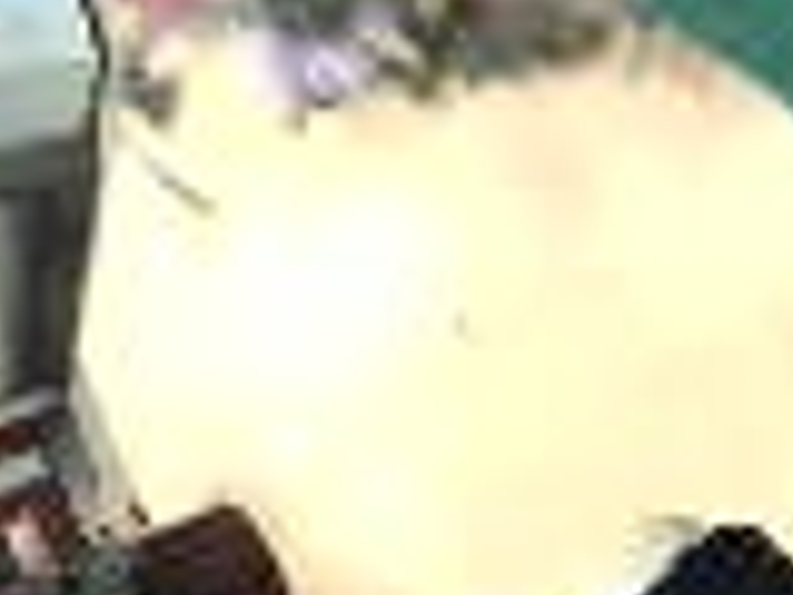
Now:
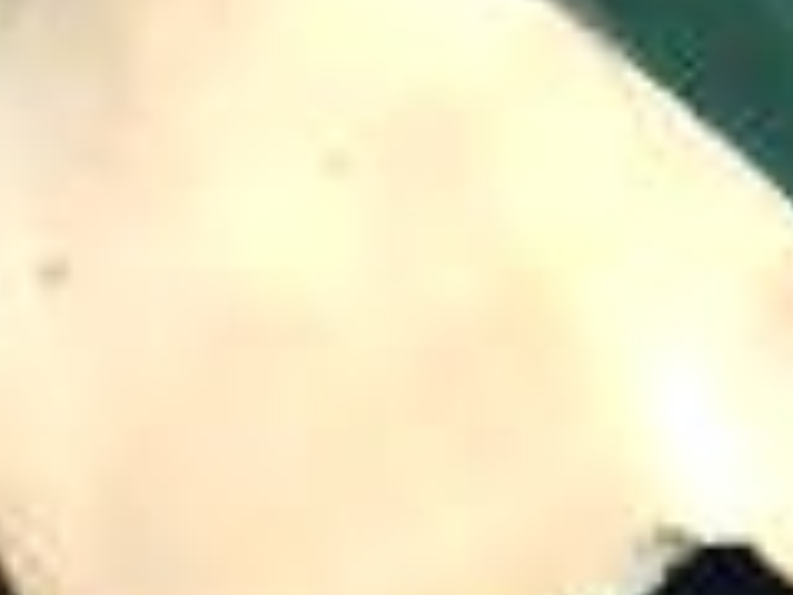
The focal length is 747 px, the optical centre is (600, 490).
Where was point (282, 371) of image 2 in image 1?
[710, 407]
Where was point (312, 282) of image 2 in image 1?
[749, 357]
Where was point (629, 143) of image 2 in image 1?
out of view
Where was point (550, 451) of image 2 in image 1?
out of view
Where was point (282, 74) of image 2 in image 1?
[743, 235]
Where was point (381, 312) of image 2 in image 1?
out of view
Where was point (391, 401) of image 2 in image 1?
out of view
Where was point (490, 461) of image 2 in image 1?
out of view
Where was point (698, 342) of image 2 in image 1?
out of view
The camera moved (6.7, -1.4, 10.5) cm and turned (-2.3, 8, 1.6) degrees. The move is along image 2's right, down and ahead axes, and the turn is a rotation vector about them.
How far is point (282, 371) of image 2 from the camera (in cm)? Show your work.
Match in image 1: (710, 407)
Lens distortion: too large to triangulate
Depth ≈ 14.6 cm
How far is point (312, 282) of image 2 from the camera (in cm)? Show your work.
Match in image 1: (749, 357)
Lens distortion: too large to triangulate
Depth ≈ 13.1 cm
